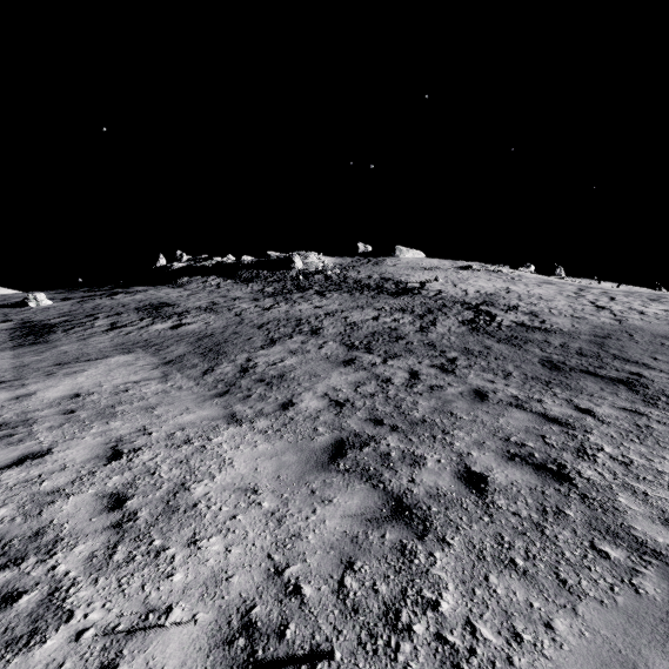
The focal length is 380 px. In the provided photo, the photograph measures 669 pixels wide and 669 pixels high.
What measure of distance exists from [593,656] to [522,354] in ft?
35.1

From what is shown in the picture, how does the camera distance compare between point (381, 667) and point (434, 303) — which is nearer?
point (381, 667)

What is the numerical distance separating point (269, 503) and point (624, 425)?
20.7 feet

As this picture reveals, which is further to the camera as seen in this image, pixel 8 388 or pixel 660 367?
pixel 660 367

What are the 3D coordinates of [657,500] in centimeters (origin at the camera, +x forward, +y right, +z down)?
(414, 356, 183)

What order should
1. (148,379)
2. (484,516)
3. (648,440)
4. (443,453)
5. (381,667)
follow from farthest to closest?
(148,379), (648,440), (443,453), (484,516), (381,667)

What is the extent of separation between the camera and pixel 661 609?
2.72 meters

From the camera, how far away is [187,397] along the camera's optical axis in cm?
838

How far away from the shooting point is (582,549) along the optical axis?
11.0 ft

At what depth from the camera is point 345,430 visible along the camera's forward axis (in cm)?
633

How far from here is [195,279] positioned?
149ft

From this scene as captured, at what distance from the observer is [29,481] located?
435cm

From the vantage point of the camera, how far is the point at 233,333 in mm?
15811

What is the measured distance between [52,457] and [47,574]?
2.55 metres

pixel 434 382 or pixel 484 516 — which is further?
pixel 434 382

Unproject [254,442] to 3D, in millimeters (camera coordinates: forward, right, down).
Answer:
(5834, -1253, 1695)

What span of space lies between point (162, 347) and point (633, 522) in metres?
14.1

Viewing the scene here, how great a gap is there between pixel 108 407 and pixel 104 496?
3.95 meters

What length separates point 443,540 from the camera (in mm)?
3509

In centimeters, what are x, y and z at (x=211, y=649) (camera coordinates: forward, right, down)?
(240, -80, 205)

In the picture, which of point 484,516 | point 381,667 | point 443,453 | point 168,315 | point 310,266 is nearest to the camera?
point 381,667

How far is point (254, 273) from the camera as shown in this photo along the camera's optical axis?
44903 mm

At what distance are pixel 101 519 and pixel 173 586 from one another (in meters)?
1.34
